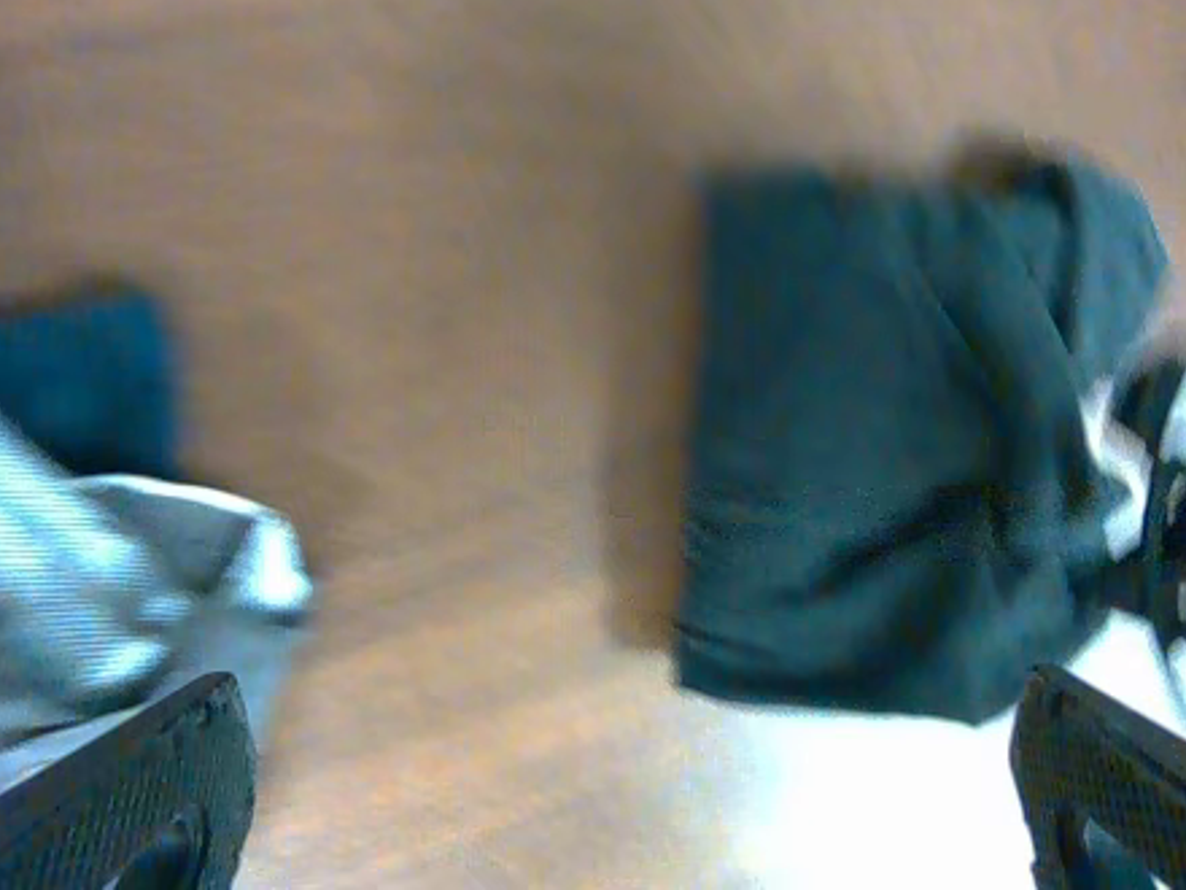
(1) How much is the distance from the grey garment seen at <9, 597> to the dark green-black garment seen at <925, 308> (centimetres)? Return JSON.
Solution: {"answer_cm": 38.0}
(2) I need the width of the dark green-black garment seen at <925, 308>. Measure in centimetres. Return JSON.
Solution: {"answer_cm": 18.7}
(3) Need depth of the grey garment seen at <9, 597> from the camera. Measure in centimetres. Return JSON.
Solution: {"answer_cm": 27.9}
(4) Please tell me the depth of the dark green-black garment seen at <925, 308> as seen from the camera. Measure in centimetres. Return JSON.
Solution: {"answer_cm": 41.4}
